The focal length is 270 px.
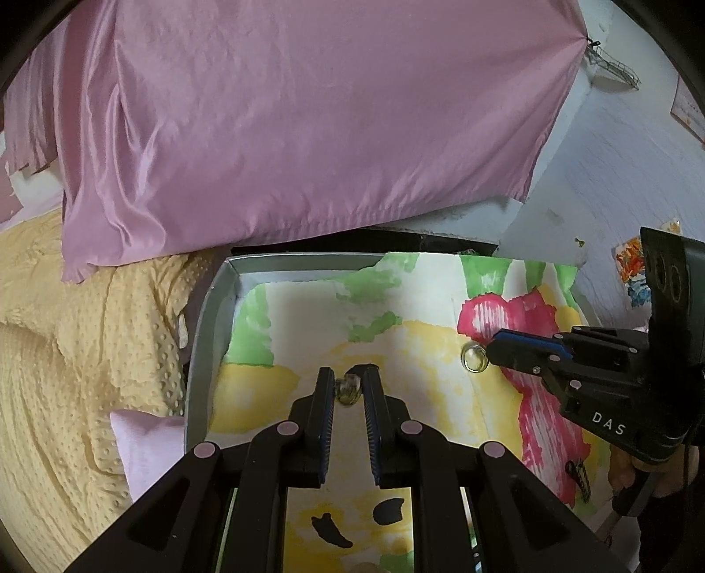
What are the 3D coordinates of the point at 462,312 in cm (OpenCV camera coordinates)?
(8.5, 0.4, 18.9)

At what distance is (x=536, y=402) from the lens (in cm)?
16.7

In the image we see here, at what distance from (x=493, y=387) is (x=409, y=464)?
0.132 meters

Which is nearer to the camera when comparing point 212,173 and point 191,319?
point 191,319

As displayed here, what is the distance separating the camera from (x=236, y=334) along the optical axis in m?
0.148

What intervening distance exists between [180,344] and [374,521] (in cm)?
43.1

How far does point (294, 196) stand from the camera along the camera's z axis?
0.638 meters

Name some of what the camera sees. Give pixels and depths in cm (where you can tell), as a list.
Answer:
- pink satin cloth (287, 124): 54.0 cm
- yellow dotted blanket (79, 353)
- shallow grey cardboard tray (201, 335): 12.0 cm

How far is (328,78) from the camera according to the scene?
0.477 m

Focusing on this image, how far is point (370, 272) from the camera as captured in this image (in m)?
0.175

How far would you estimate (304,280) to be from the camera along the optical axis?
0.170 m

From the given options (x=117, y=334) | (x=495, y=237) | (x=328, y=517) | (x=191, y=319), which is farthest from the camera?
(x=495, y=237)

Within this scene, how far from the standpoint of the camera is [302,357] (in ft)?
0.498

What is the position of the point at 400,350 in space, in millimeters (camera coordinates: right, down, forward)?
(33, 27, 168)

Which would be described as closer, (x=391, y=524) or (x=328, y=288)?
(x=391, y=524)

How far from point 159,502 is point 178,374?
1.370ft

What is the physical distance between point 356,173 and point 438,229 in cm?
65.6

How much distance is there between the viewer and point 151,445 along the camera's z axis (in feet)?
0.348
